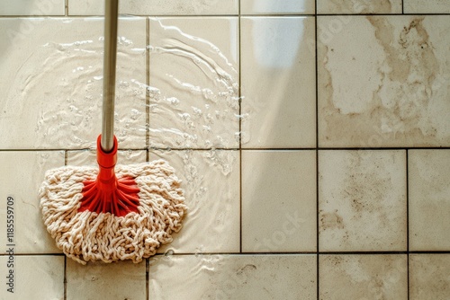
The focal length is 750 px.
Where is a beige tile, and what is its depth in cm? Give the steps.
Location: (278, 82)
Edge pixels: (277, 17), (280, 146)
Size in pixels = sqrt((280 - 277)^2 + (146 - 17)^2) = 129 px
Physical size ≈ 26.1 cm
Distance = focal length * physical size / size in pixels = 750 * 26.1 / 129 = 151.7 cm
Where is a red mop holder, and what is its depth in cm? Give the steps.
Location: (110, 188)
Edge pixels: (100, 135), (115, 215)
Size in pixels = sqrt((115 - 100)^2 + (215 - 135)^2) = 81 px
Physical size ≈ 15.8 cm
Distance = focal length * physical size / size in pixels = 750 * 15.8 / 81 = 146.3 cm
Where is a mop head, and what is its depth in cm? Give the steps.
Location: (111, 226)
Edge pixels: (42, 217), (186, 208)
Size in pixels = sqrt((186 - 42)^2 + (217 - 208)^2) = 144 px
Physical size ≈ 28.0 cm
Distance = focal length * physical size / size in pixels = 750 * 28.0 / 144 = 145.8 cm
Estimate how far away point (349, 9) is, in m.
1.516
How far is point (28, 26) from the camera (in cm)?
150.2
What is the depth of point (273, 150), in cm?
150.2
